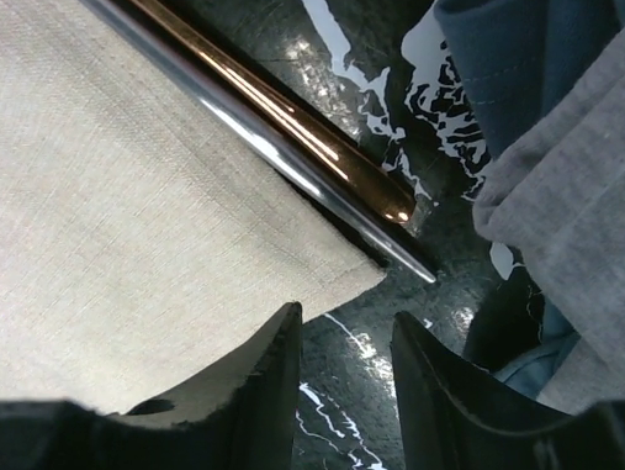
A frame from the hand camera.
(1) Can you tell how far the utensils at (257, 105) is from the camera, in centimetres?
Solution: 13.5 cm
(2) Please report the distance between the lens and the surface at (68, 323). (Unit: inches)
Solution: 9.4 in
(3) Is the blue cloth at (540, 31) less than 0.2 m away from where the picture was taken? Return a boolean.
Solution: true
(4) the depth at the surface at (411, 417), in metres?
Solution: 0.101 m
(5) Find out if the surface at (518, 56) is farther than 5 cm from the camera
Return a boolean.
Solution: true
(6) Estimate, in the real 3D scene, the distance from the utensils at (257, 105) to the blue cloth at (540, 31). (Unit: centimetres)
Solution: 7.3 cm
